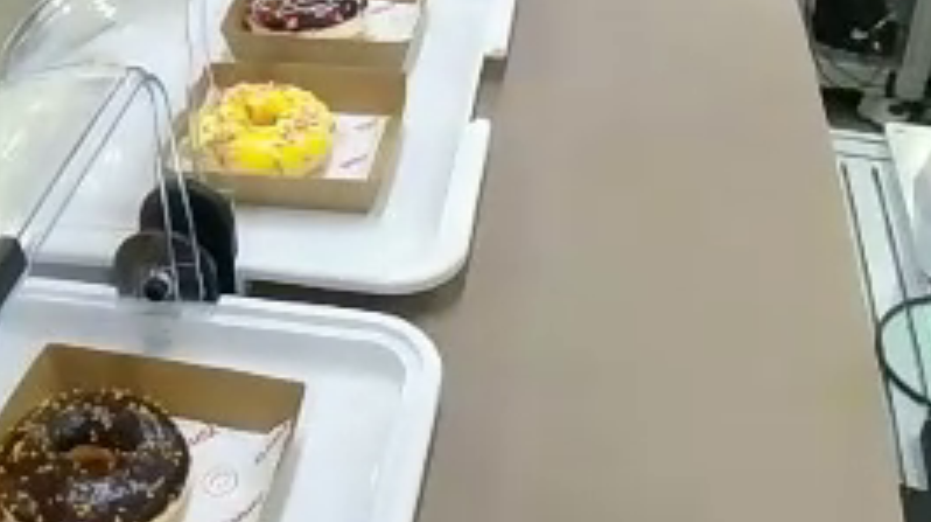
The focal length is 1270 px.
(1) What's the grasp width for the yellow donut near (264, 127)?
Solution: 8.6 centimeters.
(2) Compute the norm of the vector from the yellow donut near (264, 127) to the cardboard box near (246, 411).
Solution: 23.7 centimeters.
